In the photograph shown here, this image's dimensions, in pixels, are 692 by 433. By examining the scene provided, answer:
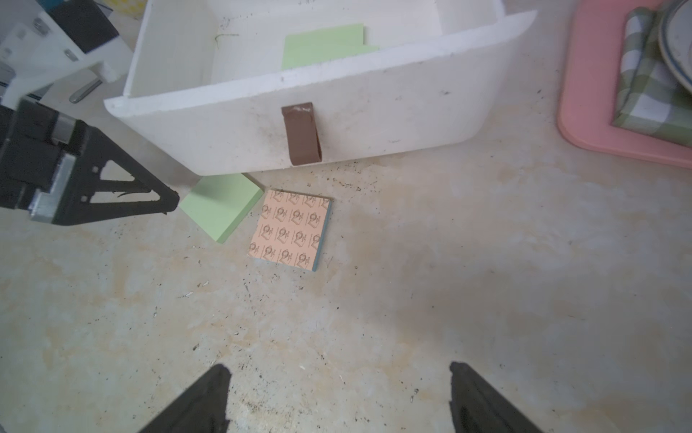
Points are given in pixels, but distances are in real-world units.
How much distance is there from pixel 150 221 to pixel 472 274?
0.377 metres

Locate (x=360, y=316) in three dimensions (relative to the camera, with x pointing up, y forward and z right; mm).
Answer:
(-80, 232, 18)

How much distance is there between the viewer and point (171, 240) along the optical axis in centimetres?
29.4

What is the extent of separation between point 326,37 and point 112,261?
348 mm

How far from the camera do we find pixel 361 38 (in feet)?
0.786

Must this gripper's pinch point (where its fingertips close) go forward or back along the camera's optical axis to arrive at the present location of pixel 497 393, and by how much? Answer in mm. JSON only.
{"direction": "back", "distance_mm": 20}

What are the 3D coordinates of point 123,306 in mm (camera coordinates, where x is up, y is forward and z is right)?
(-85, 277, -249)

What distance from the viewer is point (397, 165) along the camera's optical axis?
273mm

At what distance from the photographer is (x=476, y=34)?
0.130m

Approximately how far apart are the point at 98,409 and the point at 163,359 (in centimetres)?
7.7

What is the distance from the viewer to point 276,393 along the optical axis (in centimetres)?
22.5

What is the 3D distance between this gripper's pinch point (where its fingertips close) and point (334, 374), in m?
0.147

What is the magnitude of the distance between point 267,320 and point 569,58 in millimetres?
431

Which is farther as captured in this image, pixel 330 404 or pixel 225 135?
pixel 330 404

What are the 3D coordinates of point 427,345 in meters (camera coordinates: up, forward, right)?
(-0.099, 0.217, 0.077)

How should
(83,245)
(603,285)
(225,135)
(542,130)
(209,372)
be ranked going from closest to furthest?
(209,372) → (225,135) → (603,285) → (542,130) → (83,245)

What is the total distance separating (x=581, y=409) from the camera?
18.7cm

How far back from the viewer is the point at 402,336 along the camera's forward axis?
0.222 meters

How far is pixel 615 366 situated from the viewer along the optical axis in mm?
192

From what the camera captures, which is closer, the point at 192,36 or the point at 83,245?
the point at 192,36

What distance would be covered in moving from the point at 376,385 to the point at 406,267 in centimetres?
10.1

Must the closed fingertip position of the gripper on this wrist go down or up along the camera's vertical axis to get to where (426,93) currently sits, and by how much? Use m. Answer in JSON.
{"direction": "up", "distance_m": 0.130}

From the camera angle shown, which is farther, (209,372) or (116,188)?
(116,188)

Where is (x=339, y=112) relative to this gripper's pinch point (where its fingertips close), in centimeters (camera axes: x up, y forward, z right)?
(12.3, 7.1, -0.2)

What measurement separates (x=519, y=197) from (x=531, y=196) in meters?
0.011

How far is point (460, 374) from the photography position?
86 millimetres

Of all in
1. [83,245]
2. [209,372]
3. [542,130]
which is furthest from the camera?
[83,245]
